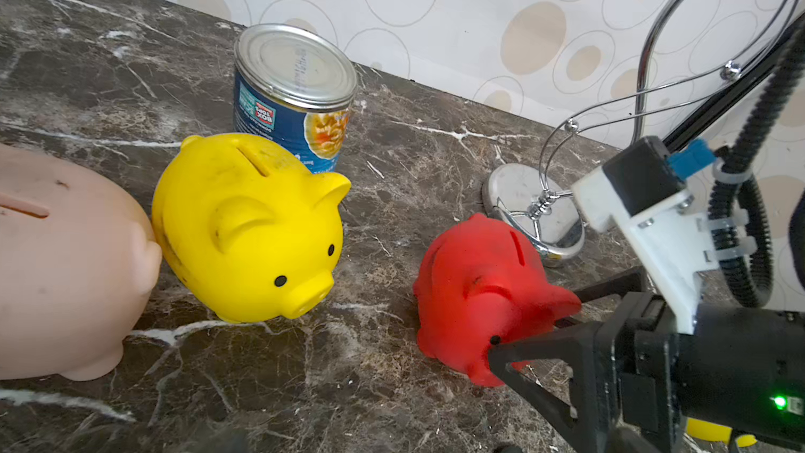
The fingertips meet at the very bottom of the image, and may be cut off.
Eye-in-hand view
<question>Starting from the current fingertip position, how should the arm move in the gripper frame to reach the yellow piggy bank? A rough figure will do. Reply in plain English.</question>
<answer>To get to the yellow piggy bank: 9 centimeters to the left, 2 centimeters up and 10 centimeters forward.</answer>
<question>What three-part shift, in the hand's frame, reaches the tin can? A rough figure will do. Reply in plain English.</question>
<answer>9 centimeters to the left, 7 centimeters up and 20 centimeters forward in the hand's frame.</answer>
